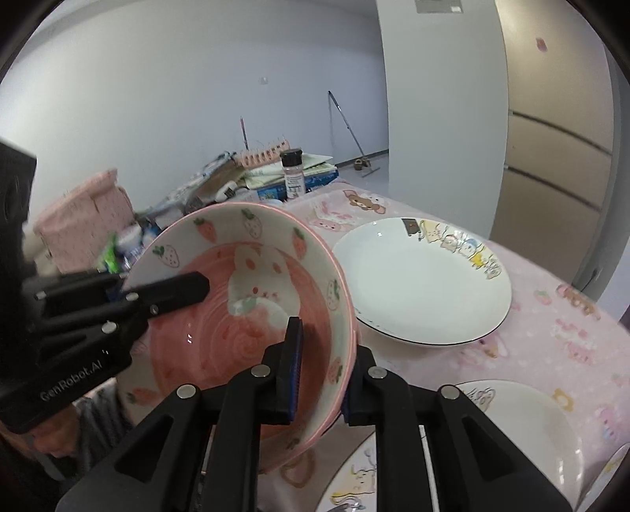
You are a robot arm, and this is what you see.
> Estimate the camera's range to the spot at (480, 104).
969 mm, roughly.
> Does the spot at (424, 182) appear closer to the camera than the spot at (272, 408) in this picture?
nope
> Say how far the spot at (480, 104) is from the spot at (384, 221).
I'd say 1444 mm.
